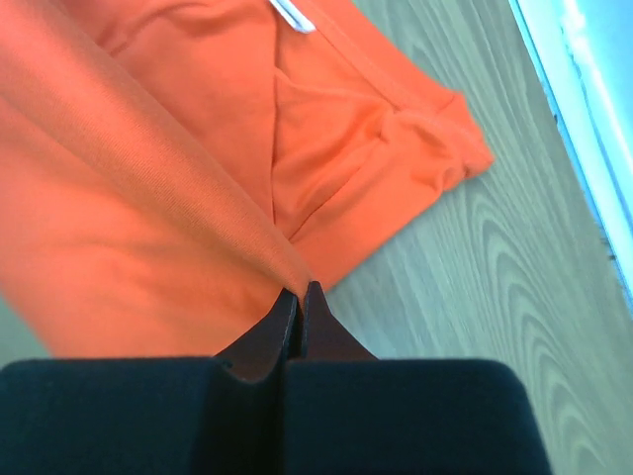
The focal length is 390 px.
Distance of the spot at pixel (x=325, y=186) from the lens?
0.212 m

Compute the norm of the vector from the spot at pixel (x=456, y=283) to the spot at pixel (x=434, y=276).
0.014 m

I'd like to know the distance between the spot at pixel (x=56, y=188) and the spot at pixel (x=343, y=260).
0.145 m

Please tell me the depth of the spot at pixel (x=82, y=292) as seen from the camera.
0.187 m

Can you tell how far the spot at pixel (x=183, y=58) is from the camera?
0.208 m

depth of the spot at pixel (x=56, y=188)
0.181 m

Are the camera and the spot at pixel (x=343, y=260) separated by more than 0.1 m?
yes

